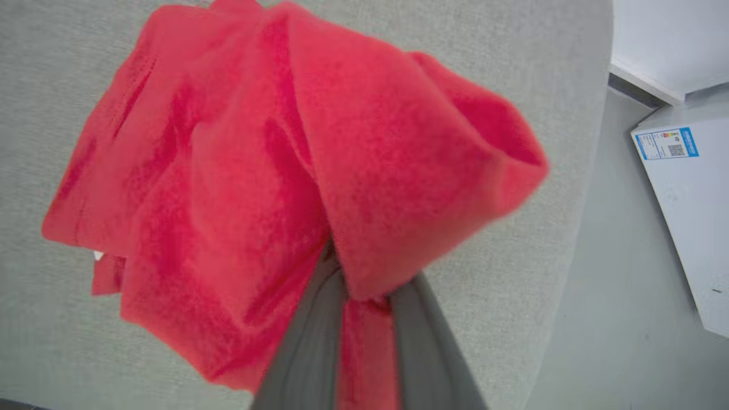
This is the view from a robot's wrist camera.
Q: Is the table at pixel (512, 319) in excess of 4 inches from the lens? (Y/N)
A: Y
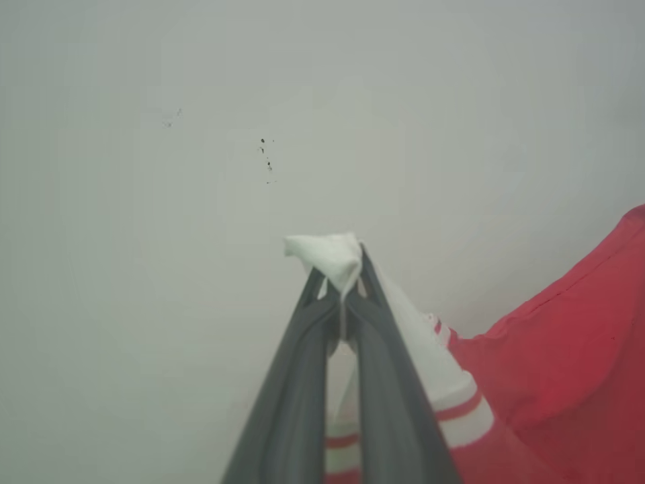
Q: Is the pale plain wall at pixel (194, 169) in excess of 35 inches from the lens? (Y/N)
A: N
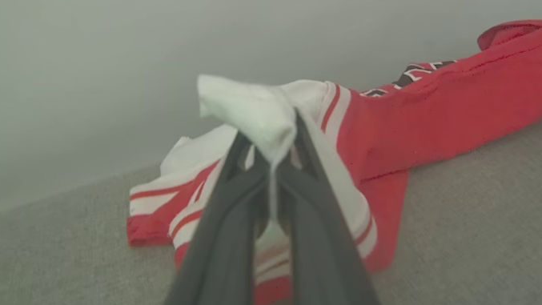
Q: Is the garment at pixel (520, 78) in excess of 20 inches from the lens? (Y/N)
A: N
